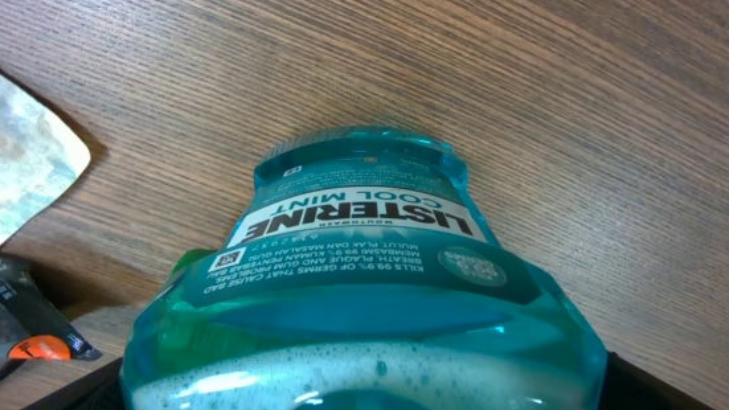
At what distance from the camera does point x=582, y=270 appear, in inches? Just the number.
8.0

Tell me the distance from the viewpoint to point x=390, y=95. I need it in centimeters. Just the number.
17.5

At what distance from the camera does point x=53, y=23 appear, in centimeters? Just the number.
16.4

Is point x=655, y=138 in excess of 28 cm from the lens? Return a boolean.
false

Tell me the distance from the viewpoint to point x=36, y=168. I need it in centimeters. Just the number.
17.3

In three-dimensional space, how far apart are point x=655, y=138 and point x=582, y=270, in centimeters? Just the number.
6.7

